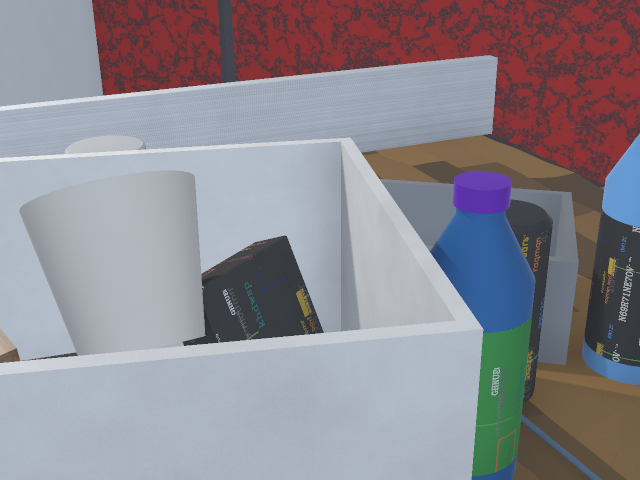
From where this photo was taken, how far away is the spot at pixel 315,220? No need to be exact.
Approximately 56 cm.
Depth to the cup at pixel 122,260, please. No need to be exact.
I'd say 38 cm.
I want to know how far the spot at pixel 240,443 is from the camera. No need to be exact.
It's about 32 cm away.
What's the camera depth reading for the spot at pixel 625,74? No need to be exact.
Approximately 306 cm.
